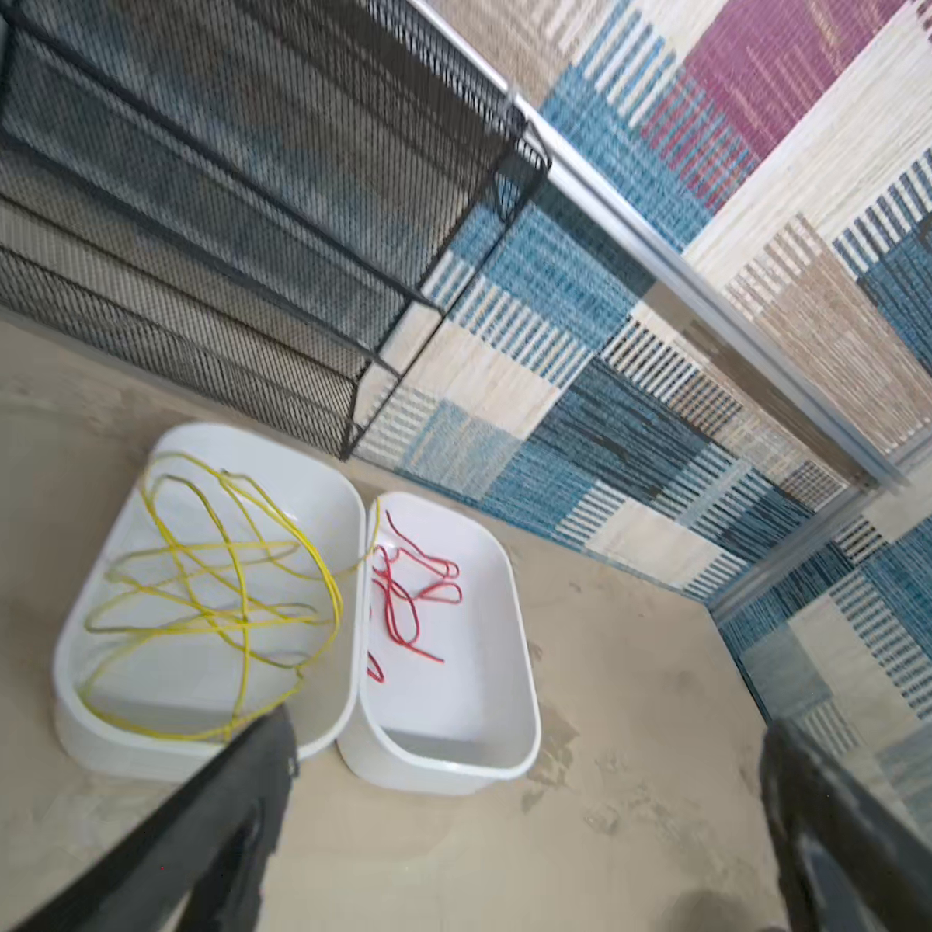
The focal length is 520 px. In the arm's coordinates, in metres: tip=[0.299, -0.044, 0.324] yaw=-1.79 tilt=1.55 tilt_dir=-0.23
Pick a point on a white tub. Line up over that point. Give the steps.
White tub: pixel (443, 726)
Spot straight below the gripper: below the picture
Error right in the picture: about 0.130 m
Error up in the picture: about 0.235 m
Picture right, in the arm's axes = (cos(yaw), sin(yaw)) = (cos(-1.79), sin(-1.79)) = (-0.217, -0.976)
Picture up, in the arm's axes = (-sin(yaw), cos(yaw)) = (0.976, -0.217)
Move = error right * picture right + error up * picture up = 0.130 * (-0.217, -0.976) + 0.235 * (0.976, -0.217) = (0.201, -0.178) m
New position = tip + move = (0.299, -0.044) + (0.201, -0.178) = (0.500, -0.222) m
Distance to move = sqrt(0.201^2 + (-0.178)^2) = 0.268 m
Lined up before the move (within 0.02 m)? 0.268 >= 0.02, so no
